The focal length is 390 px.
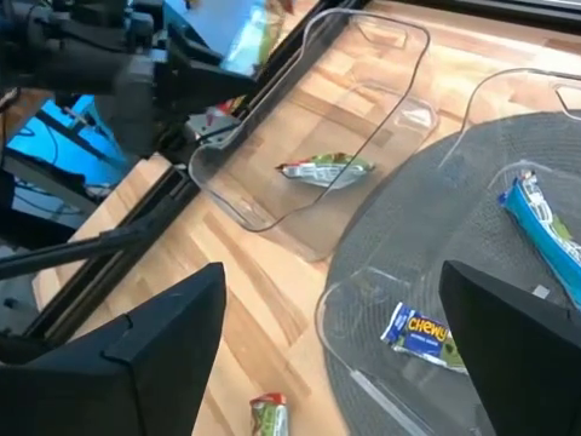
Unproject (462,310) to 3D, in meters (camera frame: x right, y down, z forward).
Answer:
(0.041, 0.022, 0.092)

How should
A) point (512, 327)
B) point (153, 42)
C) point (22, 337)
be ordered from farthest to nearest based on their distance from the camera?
point (22, 337) > point (153, 42) > point (512, 327)

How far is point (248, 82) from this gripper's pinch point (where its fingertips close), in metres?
0.254

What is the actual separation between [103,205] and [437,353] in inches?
23.90

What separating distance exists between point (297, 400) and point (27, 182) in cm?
146.9

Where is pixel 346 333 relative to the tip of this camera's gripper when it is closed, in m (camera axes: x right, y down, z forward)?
(0.039, 0.092, 0.267)

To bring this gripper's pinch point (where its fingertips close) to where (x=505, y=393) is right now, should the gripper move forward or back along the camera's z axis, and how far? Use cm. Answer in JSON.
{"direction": "back", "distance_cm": 3.1}

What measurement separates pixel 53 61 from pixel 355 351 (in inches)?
13.06

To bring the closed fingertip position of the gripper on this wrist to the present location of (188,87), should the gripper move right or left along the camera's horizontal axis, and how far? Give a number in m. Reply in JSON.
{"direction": "left", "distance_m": 0.092}

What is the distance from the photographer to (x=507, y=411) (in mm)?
77

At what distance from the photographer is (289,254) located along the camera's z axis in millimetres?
453

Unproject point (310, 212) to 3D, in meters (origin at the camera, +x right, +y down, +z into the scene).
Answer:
(0.024, -0.006, 0.465)

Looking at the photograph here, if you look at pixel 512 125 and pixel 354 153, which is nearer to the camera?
pixel 512 125

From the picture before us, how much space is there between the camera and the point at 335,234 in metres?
0.433

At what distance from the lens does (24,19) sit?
26.5cm

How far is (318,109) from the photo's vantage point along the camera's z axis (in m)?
0.540

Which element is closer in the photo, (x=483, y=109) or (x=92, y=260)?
(x=483, y=109)

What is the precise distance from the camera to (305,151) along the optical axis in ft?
1.693

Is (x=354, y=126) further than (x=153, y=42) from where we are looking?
Yes

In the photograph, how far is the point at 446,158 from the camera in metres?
0.407

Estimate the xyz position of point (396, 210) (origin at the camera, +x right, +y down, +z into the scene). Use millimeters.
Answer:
(111, -8, 409)

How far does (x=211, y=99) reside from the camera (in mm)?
315

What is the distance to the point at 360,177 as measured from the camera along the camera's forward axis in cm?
42.6

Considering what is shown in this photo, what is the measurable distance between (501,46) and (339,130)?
208mm

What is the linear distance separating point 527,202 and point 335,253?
188 mm

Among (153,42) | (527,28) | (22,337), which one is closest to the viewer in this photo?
(153,42)

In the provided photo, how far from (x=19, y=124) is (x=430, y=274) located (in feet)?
4.796
